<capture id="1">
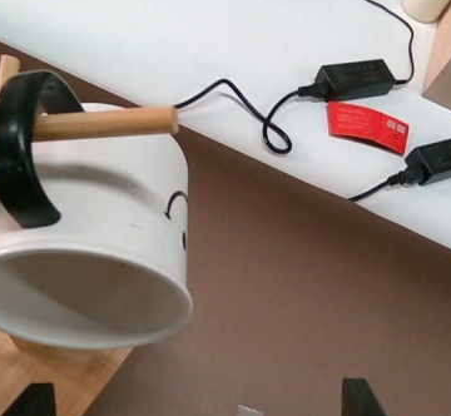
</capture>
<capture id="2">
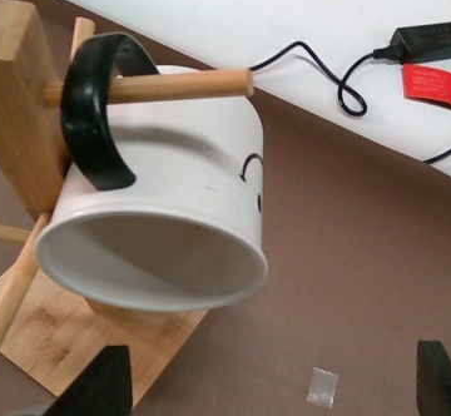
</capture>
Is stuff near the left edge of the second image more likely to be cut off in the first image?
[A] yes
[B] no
A
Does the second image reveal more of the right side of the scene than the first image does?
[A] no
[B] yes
A
